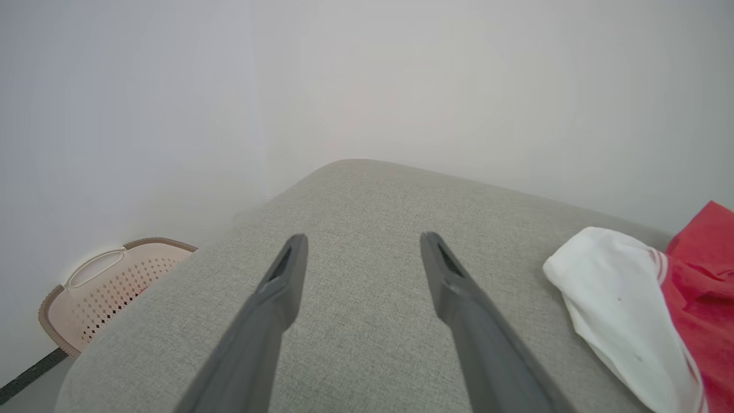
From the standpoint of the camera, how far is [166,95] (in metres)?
0.543

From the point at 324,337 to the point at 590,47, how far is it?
561mm

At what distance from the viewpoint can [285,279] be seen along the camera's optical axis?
0.080 metres

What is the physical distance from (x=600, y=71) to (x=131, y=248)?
3.028 feet

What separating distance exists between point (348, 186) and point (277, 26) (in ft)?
1.486

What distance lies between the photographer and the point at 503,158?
0.551 metres

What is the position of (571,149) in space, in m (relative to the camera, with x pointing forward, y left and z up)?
(0.501, -0.376, 0.087)

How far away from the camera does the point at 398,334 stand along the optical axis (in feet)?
0.712

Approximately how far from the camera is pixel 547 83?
0.470m

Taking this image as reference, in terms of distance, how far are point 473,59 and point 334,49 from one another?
280 mm

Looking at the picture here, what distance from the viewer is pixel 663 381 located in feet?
0.589

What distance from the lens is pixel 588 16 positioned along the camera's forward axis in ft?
1.350

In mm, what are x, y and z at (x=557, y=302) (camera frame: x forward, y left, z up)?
(237, -167, -91)

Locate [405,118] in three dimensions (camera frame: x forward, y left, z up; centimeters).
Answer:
(58.7, -8.4, 16.4)

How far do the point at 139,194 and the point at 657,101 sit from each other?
94.1 centimetres

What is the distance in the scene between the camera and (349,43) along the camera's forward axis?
22.22 inches

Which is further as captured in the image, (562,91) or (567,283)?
(562,91)

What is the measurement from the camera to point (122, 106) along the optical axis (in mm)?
485

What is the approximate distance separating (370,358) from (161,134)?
1.955 ft

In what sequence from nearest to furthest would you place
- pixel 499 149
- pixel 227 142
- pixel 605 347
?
1. pixel 605 347
2. pixel 499 149
3. pixel 227 142

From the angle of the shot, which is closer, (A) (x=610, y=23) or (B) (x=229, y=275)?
(B) (x=229, y=275)

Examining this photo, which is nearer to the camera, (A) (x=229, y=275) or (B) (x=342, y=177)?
(A) (x=229, y=275)

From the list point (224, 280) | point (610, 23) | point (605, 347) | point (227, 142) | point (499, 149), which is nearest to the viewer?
point (605, 347)
